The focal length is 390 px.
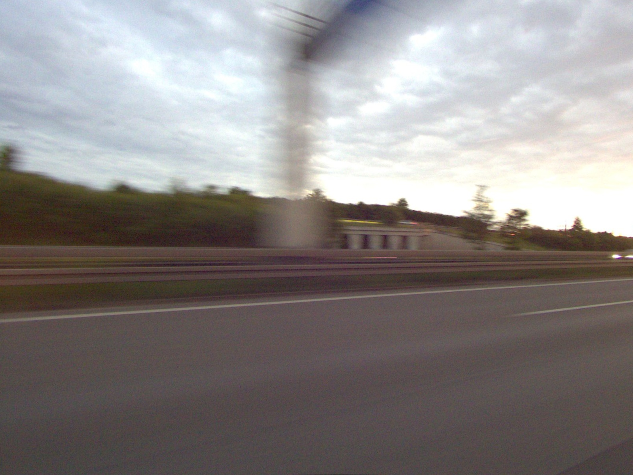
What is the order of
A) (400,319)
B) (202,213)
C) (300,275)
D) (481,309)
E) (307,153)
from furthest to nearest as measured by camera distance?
(202,213), (307,153), (300,275), (481,309), (400,319)

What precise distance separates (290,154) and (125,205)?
97.4ft

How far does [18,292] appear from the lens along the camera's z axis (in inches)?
357

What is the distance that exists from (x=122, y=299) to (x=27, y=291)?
2.05m

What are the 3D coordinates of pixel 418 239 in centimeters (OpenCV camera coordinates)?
(1717, 26, 6449)

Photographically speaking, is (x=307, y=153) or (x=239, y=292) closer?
(x=239, y=292)

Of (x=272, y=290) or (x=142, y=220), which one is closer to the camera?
(x=272, y=290)

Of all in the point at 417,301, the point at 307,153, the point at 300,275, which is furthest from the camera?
the point at 307,153

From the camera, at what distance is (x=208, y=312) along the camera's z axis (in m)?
8.04

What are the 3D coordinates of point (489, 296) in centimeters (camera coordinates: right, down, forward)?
(492, 162, 1077)

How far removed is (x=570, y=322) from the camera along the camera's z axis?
7.34 meters

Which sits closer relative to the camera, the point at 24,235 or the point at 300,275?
the point at 300,275

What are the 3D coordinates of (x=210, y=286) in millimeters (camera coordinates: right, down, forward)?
(-2701, 1204, 10199)

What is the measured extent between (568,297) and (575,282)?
5756 mm

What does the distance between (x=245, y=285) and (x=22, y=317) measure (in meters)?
4.51

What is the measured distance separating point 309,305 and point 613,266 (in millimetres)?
19122

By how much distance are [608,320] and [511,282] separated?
8.43 m

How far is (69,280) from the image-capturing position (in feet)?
27.3

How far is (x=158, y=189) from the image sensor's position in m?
46.3

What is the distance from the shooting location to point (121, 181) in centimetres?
4496

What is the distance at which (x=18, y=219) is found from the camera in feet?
105

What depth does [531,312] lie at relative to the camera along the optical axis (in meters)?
8.32

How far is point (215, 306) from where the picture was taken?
28.7ft
